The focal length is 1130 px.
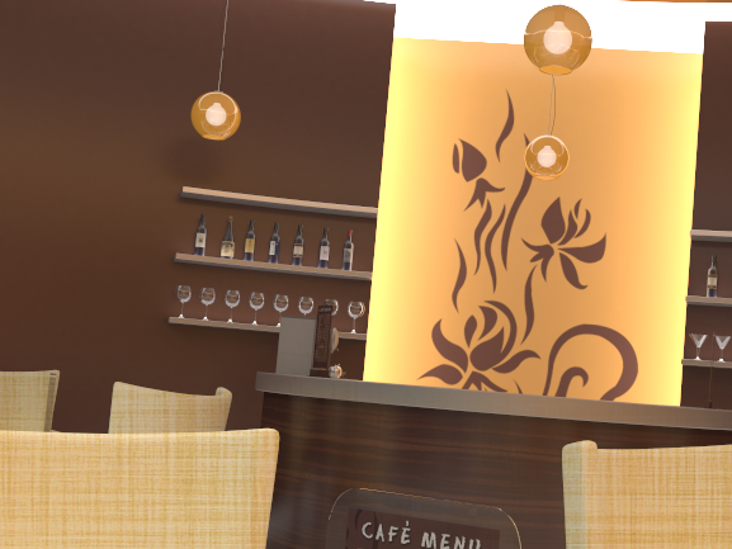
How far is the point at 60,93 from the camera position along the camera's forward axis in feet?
25.1

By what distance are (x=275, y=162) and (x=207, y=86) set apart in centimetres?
69

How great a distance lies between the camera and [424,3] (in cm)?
827

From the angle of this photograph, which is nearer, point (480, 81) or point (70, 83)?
point (70, 83)

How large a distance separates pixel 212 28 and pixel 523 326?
3124mm

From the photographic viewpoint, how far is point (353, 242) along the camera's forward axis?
796 cm

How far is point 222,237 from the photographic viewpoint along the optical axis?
788 cm

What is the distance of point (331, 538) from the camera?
109 cm

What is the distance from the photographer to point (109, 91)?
7.75 meters

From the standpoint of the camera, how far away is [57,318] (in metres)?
7.56

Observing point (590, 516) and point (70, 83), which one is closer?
point (590, 516)

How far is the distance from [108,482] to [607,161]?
7.03m

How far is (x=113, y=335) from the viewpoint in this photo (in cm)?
766

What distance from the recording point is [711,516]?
9.64 feet

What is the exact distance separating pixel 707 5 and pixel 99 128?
4225mm

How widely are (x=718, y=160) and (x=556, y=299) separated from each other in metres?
1.64

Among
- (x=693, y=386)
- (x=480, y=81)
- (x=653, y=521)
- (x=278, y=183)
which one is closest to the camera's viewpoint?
(x=653, y=521)

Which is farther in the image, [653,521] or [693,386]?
[693,386]

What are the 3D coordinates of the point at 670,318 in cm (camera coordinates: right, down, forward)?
(229, 33, 830)

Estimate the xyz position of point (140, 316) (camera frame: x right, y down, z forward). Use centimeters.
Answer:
(-150, 28, 772)

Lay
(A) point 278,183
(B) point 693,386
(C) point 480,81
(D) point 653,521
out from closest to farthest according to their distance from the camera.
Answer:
(D) point 653,521 < (B) point 693,386 < (A) point 278,183 < (C) point 480,81

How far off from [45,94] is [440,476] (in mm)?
3981

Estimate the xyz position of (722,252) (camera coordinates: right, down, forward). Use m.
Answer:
(2.44, -0.15, 7.52)
